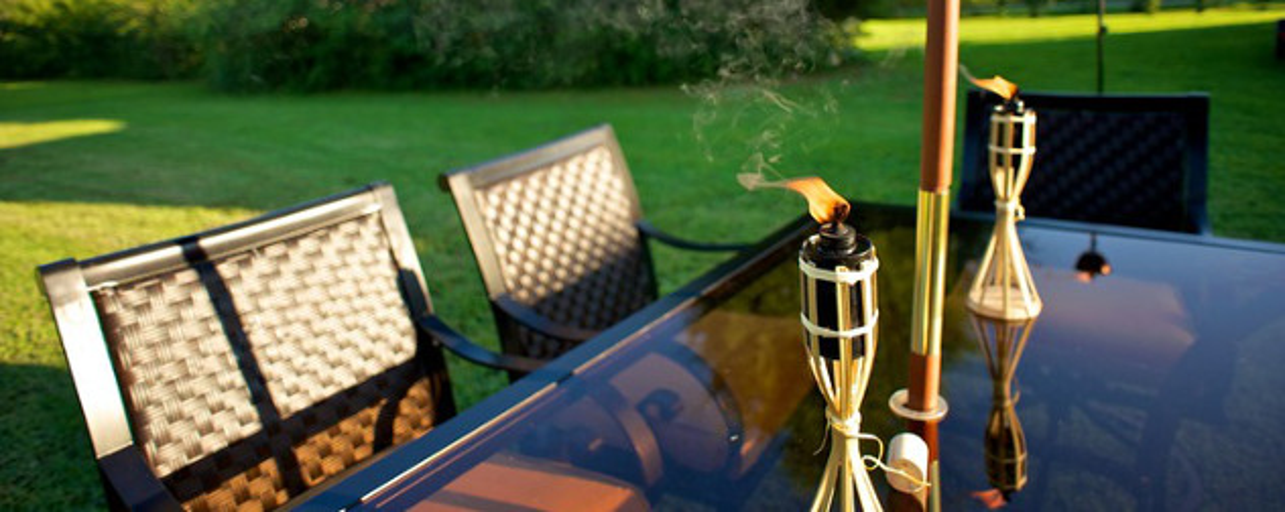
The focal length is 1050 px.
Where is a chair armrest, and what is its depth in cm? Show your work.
Location: (474, 348)
Endpoints: (417, 324), (533, 370)
Span in pixels = √((533 − 417)² + (370 − 324)²) = 125 px
Physical span ≈ 24.8 cm
Distance = focal length × physical span ÷ span in pixels = 1050 × 24.8 ÷ 125 = 208.3 cm
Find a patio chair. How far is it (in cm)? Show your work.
Location: (558, 242)
Endpoints: (533, 149), (590, 336)
Span in pixels = √((590 − 533)² + (336 − 149)²) = 195 px
Physical span ≈ 46.1 cm
Distance = focal length × physical span ÷ span in pixels = 1050 × 46.1 ÷ 195 = 248.2 cm
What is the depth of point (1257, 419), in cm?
154.5
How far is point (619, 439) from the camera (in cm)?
157.2
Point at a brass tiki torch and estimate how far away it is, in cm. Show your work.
Location: (1007, 185)
Endpoints: (1005, 320), (1011, 84)
Span in pixels = √((1011 − 1005)² + (320 − 84)²) = 236 px
Physical span ≈ 40.7 cm
Distance = focal length × physical span ÷ span in pixels = 1050 × 40.7 ÷ 236 = 181.1 cm
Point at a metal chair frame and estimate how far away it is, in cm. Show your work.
Location: (488, 250)
Endpoints: (472, 242), (745, 246)
Span in pixels = √((745 − 472)² + (246 − 242)²) = 273 px
Physical span ≈ 59.4 cm
Distance = focal length × physical span ÷ span in pixels = 1050 × 59.4 ÷ 273 = 228.5 cm
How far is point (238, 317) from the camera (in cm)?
186.4
